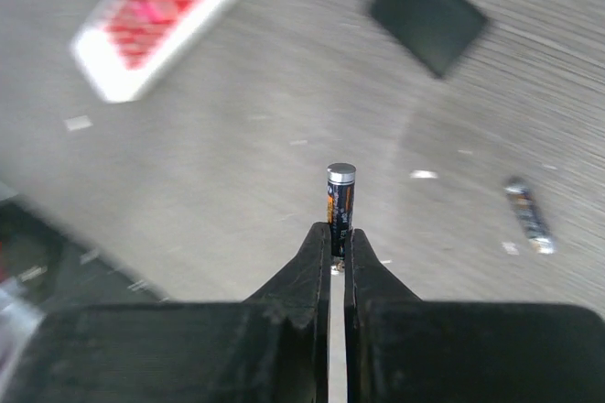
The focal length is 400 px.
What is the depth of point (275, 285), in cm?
8.7
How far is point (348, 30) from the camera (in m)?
0.232
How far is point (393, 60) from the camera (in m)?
0.228
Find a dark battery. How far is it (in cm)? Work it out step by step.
Position in the image: (516, 189)
Opposite edges: (511, 178), (547, 254)
Size in pixels = √((547 - 511)² + (254 - 178)²) = 84 px
Real size ≈ 4.6 cm
Distance from the camera = focal length × real size / size in pixels = 400 × 4.6 / 84 = 21.9 cm
